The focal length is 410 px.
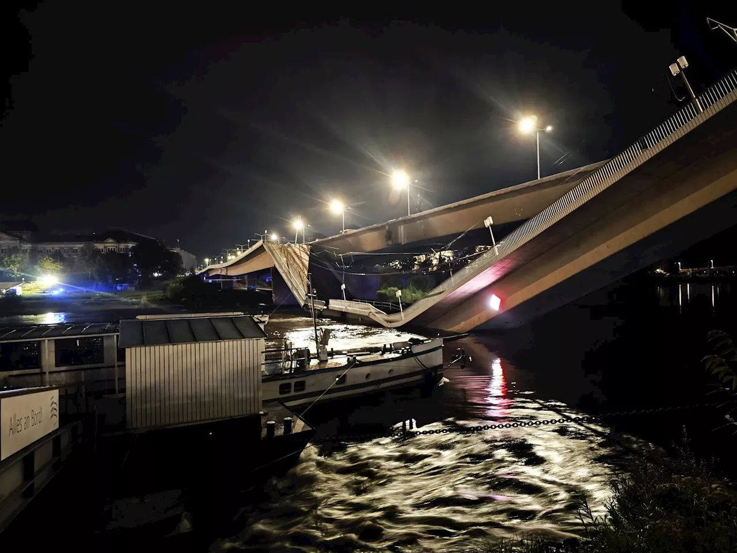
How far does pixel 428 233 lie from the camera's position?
45.3 meters

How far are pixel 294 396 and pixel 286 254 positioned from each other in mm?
41837

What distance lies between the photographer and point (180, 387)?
12117mm

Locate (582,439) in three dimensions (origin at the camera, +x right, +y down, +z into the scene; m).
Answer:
(7.48, 5.71, 14.27)

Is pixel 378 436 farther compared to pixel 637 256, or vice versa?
pixel 637 256

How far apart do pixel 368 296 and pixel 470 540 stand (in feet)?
164

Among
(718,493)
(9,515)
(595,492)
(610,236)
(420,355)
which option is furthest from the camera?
(610,236)

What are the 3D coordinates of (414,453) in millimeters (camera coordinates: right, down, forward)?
(1526, 5901, 13602)

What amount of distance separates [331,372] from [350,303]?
30053 millimetres

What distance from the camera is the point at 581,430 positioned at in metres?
15.2

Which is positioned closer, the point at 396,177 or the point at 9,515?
the point at 9,515

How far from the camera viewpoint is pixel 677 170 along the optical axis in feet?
78.3

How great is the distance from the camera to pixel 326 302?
170ft

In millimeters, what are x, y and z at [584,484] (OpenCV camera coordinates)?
(5869, 5650, 11078)

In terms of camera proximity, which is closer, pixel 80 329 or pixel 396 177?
pixel 80 329

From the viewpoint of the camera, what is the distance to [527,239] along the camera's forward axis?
28188 mm

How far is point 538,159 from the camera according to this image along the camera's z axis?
33.5 meters

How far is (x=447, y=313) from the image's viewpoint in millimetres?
38312

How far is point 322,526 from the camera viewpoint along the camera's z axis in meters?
9.73

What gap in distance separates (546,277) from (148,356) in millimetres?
28969

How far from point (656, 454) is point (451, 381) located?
11.1 m

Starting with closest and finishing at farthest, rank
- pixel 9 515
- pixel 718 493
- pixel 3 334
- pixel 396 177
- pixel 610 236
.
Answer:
pixel 718 493
pixel 9 515
pixel 3 334
pixel 610 236
pixel 396 177

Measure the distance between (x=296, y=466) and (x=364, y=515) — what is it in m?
3.47
